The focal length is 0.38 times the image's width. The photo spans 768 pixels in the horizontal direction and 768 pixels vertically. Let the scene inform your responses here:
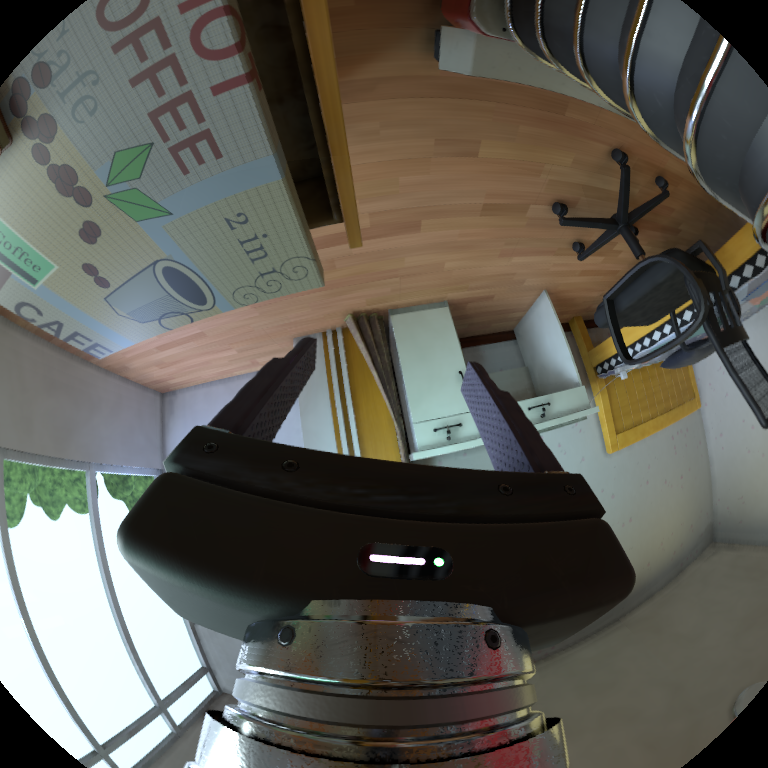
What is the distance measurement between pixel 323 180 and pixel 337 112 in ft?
0.60

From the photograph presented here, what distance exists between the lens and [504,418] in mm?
134

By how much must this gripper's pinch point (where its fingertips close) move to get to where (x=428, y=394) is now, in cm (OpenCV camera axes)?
(19.5, 6.1, 109.9)

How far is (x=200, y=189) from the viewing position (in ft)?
0.51

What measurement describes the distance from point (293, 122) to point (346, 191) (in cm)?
13.9

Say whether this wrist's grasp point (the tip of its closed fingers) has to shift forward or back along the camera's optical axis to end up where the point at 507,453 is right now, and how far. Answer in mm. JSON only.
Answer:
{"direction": "back", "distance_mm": 84}

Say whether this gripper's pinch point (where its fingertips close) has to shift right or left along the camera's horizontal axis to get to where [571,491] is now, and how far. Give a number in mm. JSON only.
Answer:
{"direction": "right", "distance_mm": 52}

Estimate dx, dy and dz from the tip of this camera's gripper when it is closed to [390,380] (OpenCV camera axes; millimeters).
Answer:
(26, -3, 1203)

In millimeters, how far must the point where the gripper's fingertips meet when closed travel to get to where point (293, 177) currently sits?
307

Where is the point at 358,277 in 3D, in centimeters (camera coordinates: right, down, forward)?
(-10.6, -44.2, 115.8)

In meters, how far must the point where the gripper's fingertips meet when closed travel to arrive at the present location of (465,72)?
0.60

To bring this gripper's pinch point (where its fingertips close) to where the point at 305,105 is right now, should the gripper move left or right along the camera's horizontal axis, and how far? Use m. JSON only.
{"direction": "left", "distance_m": 0.093}

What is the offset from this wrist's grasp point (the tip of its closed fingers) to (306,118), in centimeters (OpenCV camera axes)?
(-9.4, -29.1, 2.2)

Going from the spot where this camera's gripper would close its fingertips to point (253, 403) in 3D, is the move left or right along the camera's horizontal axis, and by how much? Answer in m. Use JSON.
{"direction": "left", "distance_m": 0.059}

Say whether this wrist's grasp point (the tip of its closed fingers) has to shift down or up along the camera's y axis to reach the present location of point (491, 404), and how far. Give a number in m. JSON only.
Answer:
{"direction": "down", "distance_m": 0.025}

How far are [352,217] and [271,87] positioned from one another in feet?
0.62

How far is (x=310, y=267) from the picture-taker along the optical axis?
0.923ft

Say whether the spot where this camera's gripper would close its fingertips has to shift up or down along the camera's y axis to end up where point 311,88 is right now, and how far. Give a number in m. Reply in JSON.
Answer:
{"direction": "up", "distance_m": 0.216}

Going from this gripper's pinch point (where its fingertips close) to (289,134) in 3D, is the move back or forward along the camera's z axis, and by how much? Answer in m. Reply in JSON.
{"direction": "forward", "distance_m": 0.037}

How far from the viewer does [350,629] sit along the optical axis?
0.03 meters
